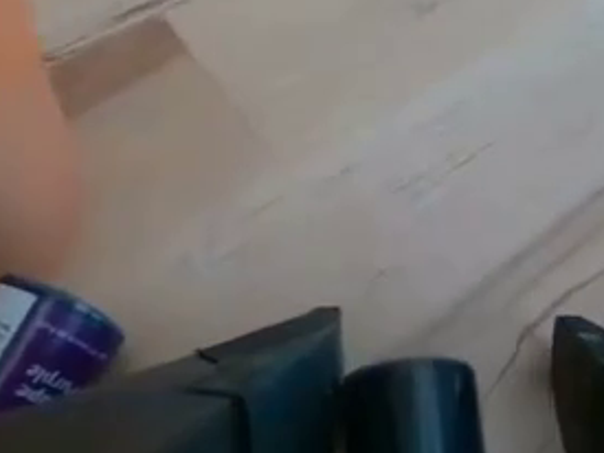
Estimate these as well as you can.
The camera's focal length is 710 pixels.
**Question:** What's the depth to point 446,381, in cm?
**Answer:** 8.6 cm

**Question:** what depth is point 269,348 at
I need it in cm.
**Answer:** 7.5 cm

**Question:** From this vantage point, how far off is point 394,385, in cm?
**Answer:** 8.7 cm

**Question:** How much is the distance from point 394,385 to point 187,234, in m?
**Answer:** 0.035 m

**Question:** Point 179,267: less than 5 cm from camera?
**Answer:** No

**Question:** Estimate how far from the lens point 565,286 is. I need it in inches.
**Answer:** 3.7 in

